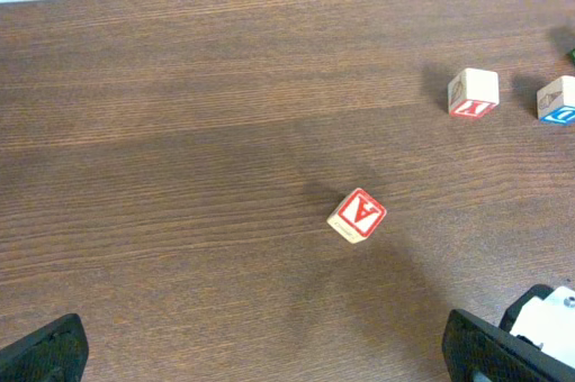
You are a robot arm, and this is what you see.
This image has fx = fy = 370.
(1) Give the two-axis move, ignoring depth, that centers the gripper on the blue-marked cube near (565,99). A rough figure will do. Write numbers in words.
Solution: right by twenty-seven centimetres / up by one centimetre
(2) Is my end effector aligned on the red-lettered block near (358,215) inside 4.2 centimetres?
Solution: no
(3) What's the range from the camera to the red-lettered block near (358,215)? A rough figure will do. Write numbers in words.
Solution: twenty-eight centimetres
